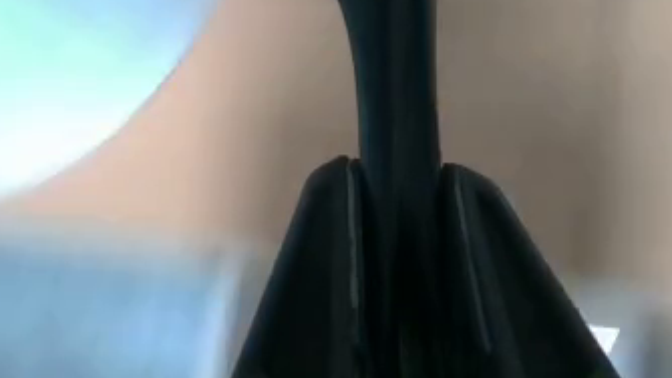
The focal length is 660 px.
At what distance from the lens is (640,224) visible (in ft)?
0.681

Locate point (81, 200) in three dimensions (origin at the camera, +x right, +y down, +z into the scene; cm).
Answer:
(-9.6, 0.4, 25.1)

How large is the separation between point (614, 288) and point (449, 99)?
3.29 inches

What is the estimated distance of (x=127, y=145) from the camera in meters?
0.249

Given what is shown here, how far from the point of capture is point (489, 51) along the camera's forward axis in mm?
233

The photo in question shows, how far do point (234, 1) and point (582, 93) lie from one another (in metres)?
0.131

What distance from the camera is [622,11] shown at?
22.9 cm

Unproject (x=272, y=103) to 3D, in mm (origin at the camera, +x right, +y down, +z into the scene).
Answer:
(-23, -31, 241)

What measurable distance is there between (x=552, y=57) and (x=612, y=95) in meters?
0.024

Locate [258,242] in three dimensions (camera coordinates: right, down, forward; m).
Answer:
(-0.027, 0.019, 0.234)

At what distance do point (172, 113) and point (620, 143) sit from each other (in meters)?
0.158

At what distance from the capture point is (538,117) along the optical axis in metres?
0.223

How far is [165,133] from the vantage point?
9.64 inches

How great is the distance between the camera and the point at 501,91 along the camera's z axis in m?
0.228

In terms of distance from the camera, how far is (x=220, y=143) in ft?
0.789

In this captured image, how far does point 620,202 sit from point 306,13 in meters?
0.131

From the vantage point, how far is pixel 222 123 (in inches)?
9.53
